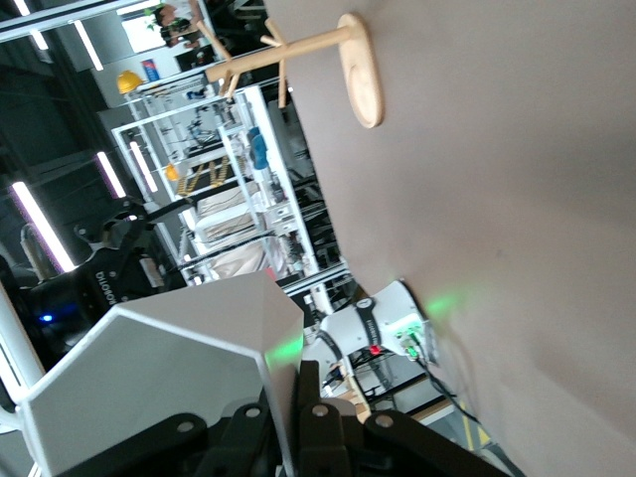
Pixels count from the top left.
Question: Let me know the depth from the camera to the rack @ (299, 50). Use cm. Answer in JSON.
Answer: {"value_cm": 71.7}

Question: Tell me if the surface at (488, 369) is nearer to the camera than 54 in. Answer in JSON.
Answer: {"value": true}

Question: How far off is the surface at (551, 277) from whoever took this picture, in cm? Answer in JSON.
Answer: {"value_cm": 48.3}

